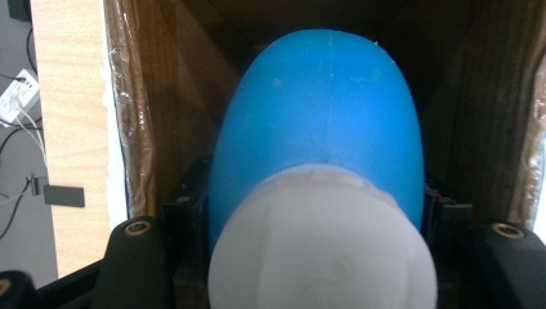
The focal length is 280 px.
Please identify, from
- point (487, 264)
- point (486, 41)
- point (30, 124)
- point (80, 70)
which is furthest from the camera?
point (30, 124)

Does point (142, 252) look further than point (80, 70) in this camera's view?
No

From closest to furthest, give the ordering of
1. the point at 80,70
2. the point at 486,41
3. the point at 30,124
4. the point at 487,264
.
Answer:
the point at 487,264 < the point at 486,41 < the point at 80,70 < the point at 30,124

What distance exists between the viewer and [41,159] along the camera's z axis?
3.079 feet

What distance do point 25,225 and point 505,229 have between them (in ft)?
4.388

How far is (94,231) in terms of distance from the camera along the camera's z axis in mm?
281

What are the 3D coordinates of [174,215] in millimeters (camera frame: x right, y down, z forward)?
(-24, 15, 70)

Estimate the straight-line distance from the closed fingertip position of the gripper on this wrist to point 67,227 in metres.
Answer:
0.288

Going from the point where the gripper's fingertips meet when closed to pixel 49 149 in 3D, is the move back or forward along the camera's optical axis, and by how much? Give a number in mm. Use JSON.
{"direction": "forward", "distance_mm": 161}

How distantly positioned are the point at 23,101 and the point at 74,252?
2.980 ft

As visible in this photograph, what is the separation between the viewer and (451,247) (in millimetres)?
71

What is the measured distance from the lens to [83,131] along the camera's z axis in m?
0.266

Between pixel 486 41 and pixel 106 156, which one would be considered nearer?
pixel 486 41

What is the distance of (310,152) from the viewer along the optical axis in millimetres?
66

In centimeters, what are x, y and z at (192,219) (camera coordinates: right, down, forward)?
(-2.0, 1.6, 7.0)

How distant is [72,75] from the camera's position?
258 mm

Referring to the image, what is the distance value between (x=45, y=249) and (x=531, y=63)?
1.324m

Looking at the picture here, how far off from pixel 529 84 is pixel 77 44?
1.035 ft

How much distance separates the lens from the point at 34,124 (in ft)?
3.003

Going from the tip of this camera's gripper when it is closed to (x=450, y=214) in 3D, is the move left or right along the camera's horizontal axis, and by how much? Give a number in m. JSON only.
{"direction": "right", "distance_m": 0.034}

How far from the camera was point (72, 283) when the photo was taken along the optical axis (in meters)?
0.062

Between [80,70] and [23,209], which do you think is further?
[23,209]

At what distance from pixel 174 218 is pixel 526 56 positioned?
94mm

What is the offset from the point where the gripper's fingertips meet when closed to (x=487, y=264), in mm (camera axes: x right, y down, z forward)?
(33, 16, -56)

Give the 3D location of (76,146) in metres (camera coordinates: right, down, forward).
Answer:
(-0.190, -0.008, 0.269)

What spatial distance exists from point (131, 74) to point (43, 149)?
1.142m

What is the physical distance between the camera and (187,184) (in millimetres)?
78
